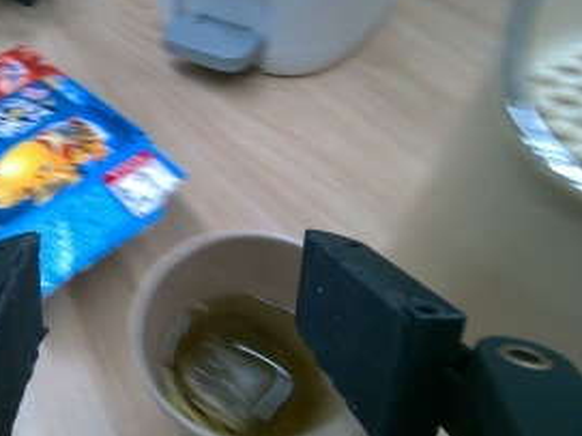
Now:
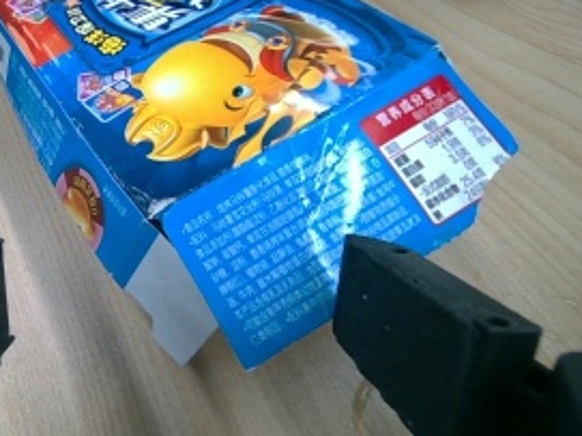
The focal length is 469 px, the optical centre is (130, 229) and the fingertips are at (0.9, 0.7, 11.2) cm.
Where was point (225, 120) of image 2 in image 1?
[34, 184]
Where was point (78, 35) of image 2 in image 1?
out of view
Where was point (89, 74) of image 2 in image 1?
out of view
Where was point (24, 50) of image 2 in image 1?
out of view
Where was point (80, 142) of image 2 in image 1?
out of view
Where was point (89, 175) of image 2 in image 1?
out of view
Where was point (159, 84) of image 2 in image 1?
[3, 167]
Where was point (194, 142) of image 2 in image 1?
[17, 197]
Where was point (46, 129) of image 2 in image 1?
out of view
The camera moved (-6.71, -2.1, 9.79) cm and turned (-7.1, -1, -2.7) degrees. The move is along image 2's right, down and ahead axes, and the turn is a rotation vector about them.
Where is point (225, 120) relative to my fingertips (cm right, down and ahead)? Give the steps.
Same point in image 1: (34, 184)
Lens distortion: small
With the camera's turn undone = (34, 184) rotated by (7.1, 1, 2.7) degrees = (44, 120)
Parallax in x = 44 - 225 = -181 px
Pixels from centre = 44 - 130 = -86 px
Depth = (focal length * move right - pixels from centre * move ahead) / parallax = (469 * (-6.71) - (-86) * 9.79) / (-181) = (-3146.99 - (-841.94)) / (-181) = -2305.05 / (-181) = 12.7 cm
Right of the camera = (x - centre x) * depth / focal length = (225 - 130) * 12.7 / 469 = 2.6 cm
Down from the camera = (y - centre y) * depth / focal length = (120 - 229) * 12.7 / 469 = -3.0 cm
From the fingertips = (right, down, depth) - fingertips = (2.6, -3.0, 12.7) - (0.9, 0.7, 11.2) = (1.7, -3.7, 1.5) cm
Between the fingers? no
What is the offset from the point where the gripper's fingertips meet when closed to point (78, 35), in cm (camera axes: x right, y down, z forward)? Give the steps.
Same point in image 1: out of view, so can't triangulate
Depth by eye ~ 15.2 cm
Right of the camera = (x - centre x) * depth / focal length = (78 - 130) * 15.2 / 469 = -1.7 cm
Down from the camera = (y - centre y) * depth / focal length = (35 - 229) * 15.2 / 469 = -6.3 cm
From the fingertips = (right, down, depth) - fingertips = (-1.7, -6.3, 15.2) - (0.9, 0.7, 11.2) = (-2.6, -7.0, 4.0) cm
Between the fingers? no
